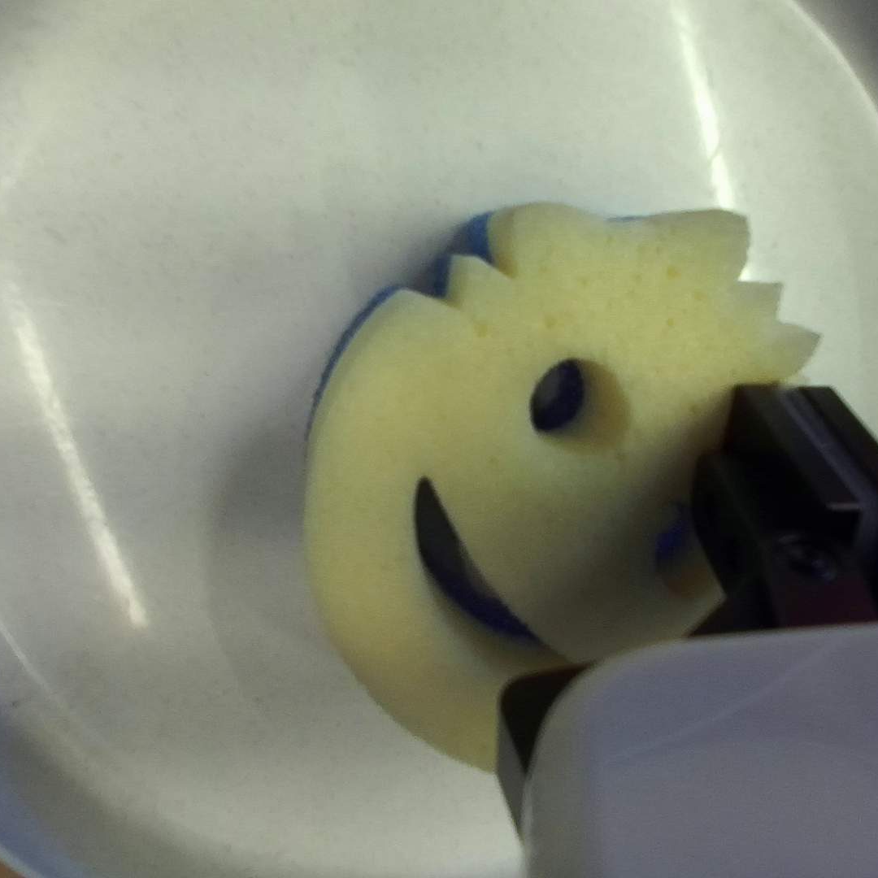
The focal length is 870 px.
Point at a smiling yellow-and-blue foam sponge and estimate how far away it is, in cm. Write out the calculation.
Location: (468, 391)
Edges: (319, 610), (780, 288)
Apparent size = sqrt((780 - 319)**2 + (610 - 288)**2) = 562 px
Real size ~ 9.5 cm
Distance from the camera = focal length * real size / apparent size = 870 * 9.5 / 562 = 14.7 cm
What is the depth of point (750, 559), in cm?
12.2
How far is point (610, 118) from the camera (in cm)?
17.5
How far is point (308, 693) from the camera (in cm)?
19.3
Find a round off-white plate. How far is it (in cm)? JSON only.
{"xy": [141, 293], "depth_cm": 16.6}
